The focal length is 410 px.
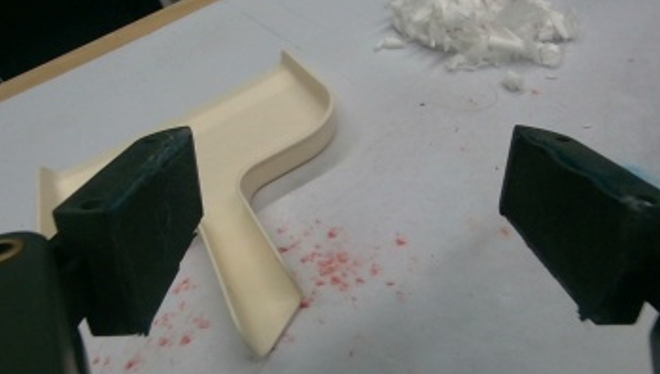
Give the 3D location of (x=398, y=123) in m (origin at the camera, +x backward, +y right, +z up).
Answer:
(-0.238, 0.040, 0.037)

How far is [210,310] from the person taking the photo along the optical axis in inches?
7.21

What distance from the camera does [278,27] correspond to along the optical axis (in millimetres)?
344

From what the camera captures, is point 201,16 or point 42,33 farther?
point 42,33

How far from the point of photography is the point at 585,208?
78mm

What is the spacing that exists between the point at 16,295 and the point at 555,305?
16.6 centimetres

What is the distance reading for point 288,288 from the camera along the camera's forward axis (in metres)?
0.183

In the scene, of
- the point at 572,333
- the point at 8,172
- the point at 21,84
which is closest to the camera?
the point at 572,333

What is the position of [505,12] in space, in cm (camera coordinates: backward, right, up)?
(-26.9, 11.7, 11.7)

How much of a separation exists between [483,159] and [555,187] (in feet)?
0.419

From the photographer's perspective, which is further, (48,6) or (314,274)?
(48,6)

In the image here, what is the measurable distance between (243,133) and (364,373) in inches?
6.44

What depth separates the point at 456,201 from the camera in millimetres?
196

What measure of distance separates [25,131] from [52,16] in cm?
151.4

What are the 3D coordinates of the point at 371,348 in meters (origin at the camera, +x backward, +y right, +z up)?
(-0.160, 0.016, -0.063)

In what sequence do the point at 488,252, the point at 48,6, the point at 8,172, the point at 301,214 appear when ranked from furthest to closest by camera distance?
the point at 48,6 → the point at 8,172 → the point at 301,214 → the point at 488,252

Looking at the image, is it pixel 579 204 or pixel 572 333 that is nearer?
pixel 579 204

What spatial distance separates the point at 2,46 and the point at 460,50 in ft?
6.066

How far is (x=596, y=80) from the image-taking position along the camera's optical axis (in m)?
0.229

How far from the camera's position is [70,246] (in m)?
0.069

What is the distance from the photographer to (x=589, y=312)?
0.255ft

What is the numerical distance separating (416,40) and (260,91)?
11.7 centimetres

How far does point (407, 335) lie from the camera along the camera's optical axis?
0.160 m
